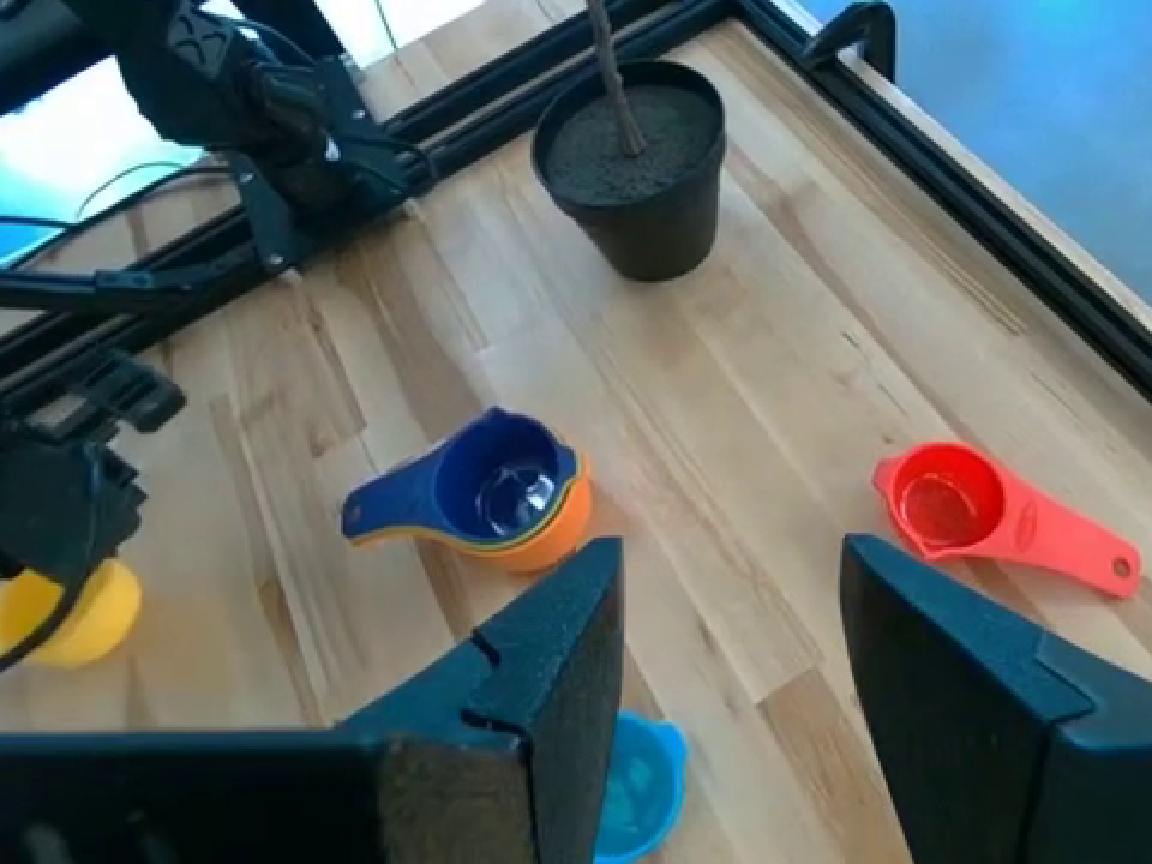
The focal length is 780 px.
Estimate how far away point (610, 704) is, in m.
0.091
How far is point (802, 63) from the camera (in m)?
0.580
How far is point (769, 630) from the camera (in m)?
0.420
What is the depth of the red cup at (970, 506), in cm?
38.8
